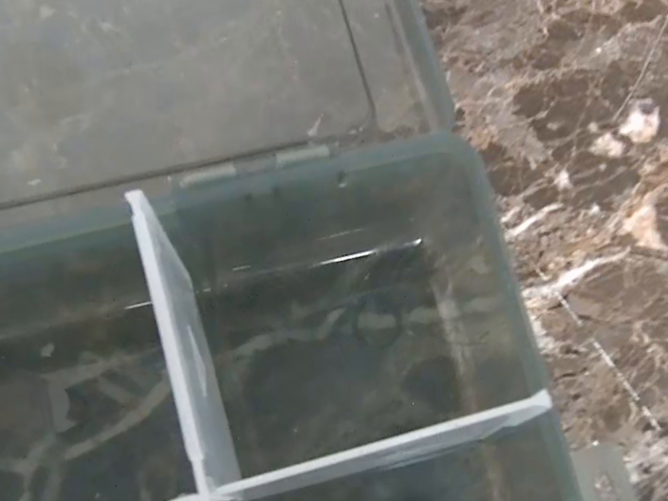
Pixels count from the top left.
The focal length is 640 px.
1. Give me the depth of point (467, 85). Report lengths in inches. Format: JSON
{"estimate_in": 8.8}
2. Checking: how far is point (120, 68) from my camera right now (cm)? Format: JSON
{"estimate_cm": 22.7}
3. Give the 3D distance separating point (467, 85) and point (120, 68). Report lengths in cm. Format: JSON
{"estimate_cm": 11.6}
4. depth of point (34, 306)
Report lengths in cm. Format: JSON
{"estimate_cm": 18.4}
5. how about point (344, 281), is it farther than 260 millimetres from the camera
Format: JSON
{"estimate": false}
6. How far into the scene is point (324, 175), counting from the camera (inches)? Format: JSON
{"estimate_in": 6.3}
